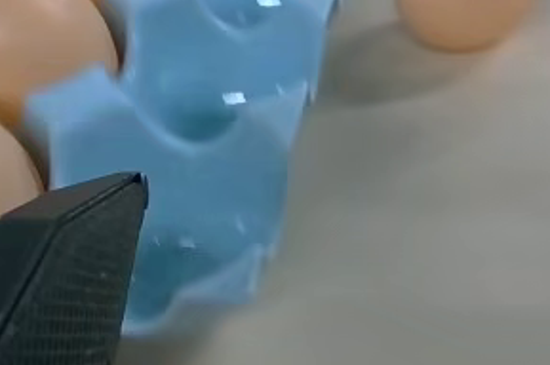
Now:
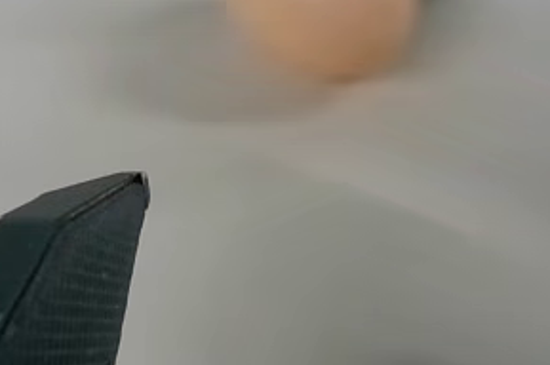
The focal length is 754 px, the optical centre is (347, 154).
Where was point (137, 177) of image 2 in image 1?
on the gripper
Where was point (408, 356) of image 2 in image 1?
out of view
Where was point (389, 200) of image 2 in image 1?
out of view
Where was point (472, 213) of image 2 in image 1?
out of view
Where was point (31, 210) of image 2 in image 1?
on the gripper
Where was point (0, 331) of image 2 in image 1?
on the gripper
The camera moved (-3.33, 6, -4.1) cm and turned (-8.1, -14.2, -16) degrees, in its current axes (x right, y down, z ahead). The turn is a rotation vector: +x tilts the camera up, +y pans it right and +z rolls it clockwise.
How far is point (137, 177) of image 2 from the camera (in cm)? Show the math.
Same point in image 1: it moves with the camera, so can't triangulate
Estimated depth ~ 9.9 cm
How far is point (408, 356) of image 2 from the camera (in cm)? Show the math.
Same point in image 1: out of view, so can't triangulate
Estimated depth ~ 11.7 cm
